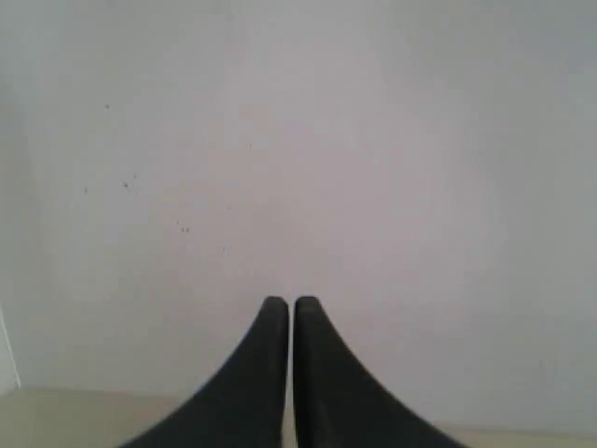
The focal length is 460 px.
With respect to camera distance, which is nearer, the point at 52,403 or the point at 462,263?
the point at 462,263

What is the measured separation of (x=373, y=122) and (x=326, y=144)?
6.9 centimetres

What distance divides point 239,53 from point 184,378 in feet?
1.836

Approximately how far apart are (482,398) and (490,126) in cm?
36.6

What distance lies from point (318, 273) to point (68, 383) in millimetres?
600

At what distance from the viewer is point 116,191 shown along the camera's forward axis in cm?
75.7

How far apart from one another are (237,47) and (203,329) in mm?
456

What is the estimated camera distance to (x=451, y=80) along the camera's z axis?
0.537m

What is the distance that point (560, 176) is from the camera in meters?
0.526

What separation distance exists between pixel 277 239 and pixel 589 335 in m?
0.414

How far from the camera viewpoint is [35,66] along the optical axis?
736 mm

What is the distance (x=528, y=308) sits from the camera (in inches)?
22.98

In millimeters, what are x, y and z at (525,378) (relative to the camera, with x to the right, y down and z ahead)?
(292, 198, 612)

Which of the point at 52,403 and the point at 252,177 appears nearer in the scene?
the point at 252,177

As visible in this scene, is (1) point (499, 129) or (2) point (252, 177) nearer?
(1) point (499, 129)

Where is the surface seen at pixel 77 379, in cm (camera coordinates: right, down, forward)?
(-43.1, 30.3, 92.3)

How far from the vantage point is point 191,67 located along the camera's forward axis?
0.634 metres

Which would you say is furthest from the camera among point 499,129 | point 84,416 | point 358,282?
point 84,416

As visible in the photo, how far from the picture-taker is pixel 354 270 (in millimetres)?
655

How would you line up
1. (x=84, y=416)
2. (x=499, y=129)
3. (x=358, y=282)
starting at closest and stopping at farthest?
(x=499, y=129) < (x=358, y=282) < (x=84, y=416)

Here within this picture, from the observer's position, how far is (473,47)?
20.32 inches

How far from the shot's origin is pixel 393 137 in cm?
58.1

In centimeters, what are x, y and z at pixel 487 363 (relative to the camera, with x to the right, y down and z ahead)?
(25.0, 18.4, 62.5)
